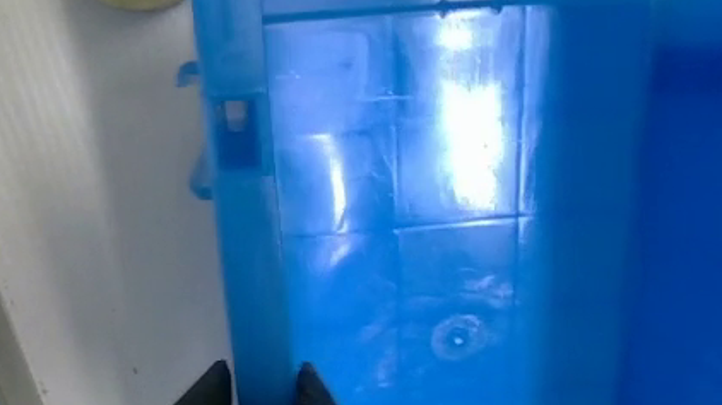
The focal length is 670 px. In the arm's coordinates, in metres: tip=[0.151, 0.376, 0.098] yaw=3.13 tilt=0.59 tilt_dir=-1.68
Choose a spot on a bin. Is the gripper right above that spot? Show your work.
Bin: pixel (522, 120)
Where the gripper would land: (261, 376)
Error right in the image ≈ 0.083 m
Error up in the image ≈ 0.054 m
Image right, in the arm's axes = (cos(yaw), sin(yaw)) = (cos(3.13), sin(3.13)) = (-1.000, 0.012)
Image up, in the arm's axes = (-sin(yaw), cos(yaw)) = (-0.012, -1.000)
Move = error right · image right + error up · image up = 0.083 · (-1.000, 0.012) + 0.054 · (-0.012, -1.000) = (-0.084, -0.053) m
New position = tip + move = (0.151, 0.376) + (-0.084, -0.053) = (0.067, 0.323) m
Distance to move = √((-0.084)² + (-0.053)²) = 0.099 m
Lined up (within 0.02 m)? 0.099 ≥ 0.02, so no
